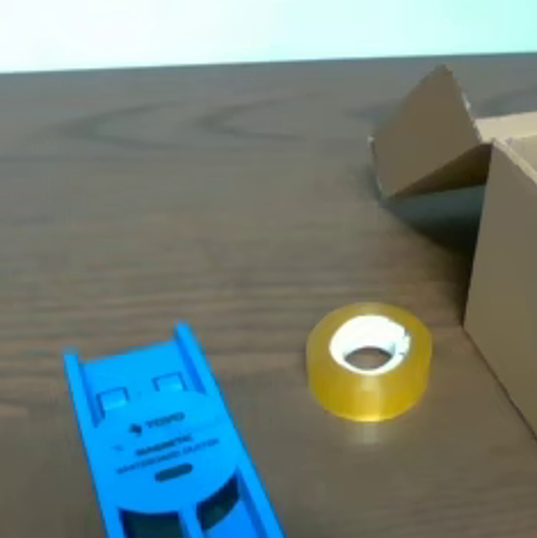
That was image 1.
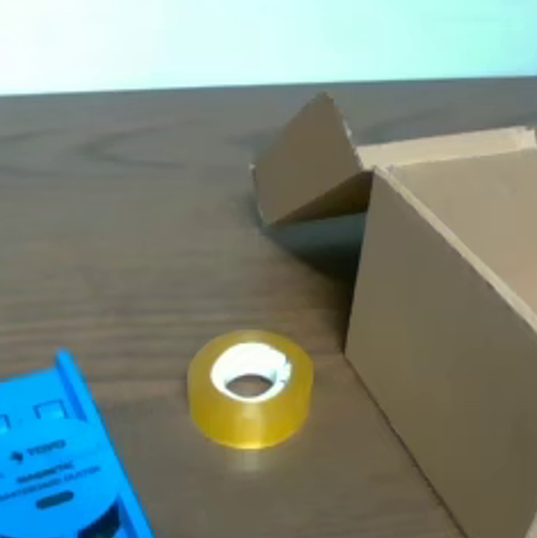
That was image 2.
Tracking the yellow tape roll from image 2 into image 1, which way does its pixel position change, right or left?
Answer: right
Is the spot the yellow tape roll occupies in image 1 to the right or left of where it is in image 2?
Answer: right
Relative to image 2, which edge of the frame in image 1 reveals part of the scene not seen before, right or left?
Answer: left
